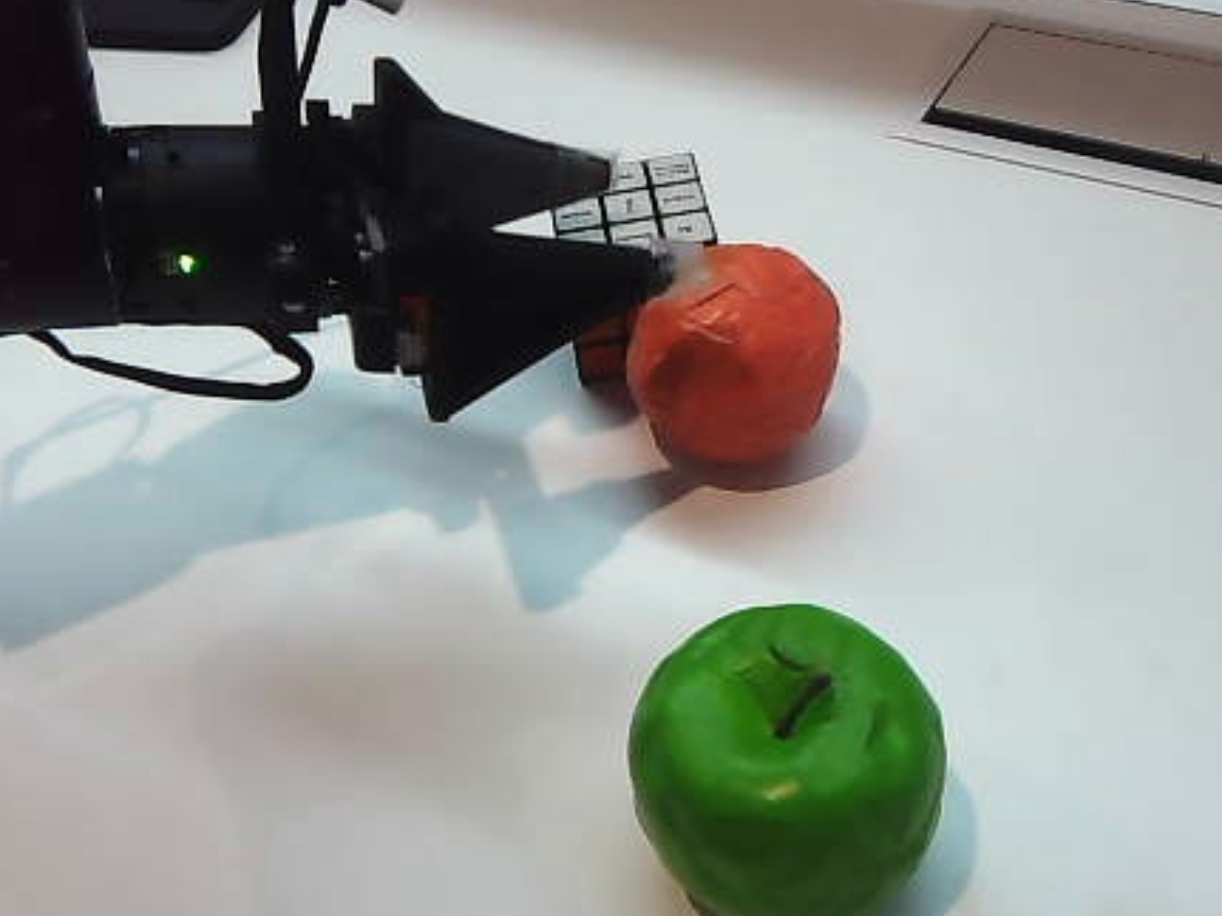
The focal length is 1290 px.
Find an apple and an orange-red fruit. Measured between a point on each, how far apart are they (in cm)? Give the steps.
Apple: pixel (786, 758), depth: about 30.5 cm
Orange-red fruit: pixel (735, 350), depth: about 41.7 cm
Offset across the image: about 11.0 cm
Depth offset = 41.7 - 30.5 = 11.2 cm
Total distance = sqrt(offset across the image^2 + depth offset^2) = sqrt(11.0^2 + 11.2^2) = 15.7 cm
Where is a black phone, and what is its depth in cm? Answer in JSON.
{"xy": [146, 1], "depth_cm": 71.9}
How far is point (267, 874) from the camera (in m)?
0.372
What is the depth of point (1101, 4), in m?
0.649
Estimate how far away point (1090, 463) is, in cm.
44.9
